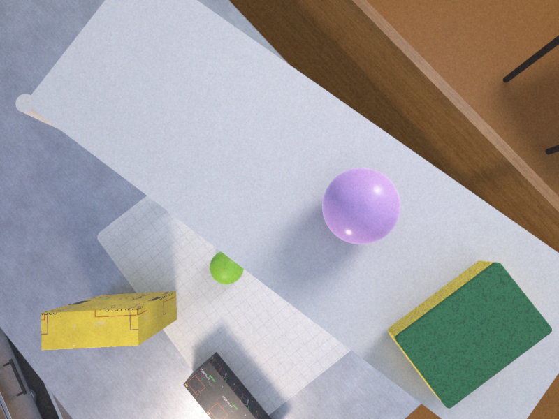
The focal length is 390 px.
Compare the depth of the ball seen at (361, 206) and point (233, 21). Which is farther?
Point (233, 21).
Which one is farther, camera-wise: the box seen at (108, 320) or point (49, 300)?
Point (49, 300).
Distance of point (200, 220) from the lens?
About 0.323 m.
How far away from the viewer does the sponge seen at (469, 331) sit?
About 0.278 m.
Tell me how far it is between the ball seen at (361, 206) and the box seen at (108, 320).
About 0.541 m.
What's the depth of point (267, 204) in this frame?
About 0.322 m.
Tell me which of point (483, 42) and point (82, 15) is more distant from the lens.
Point (483, 42).
